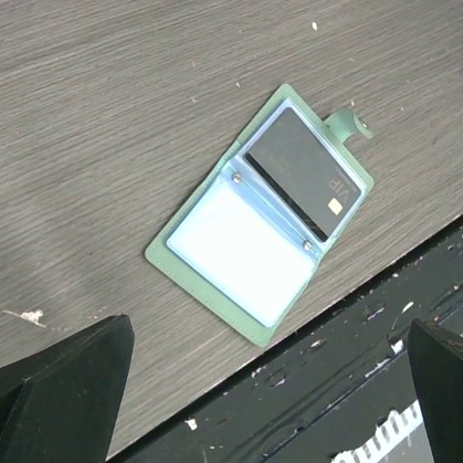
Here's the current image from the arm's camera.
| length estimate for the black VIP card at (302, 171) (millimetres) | 85 |
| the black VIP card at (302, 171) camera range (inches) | 13.3 |
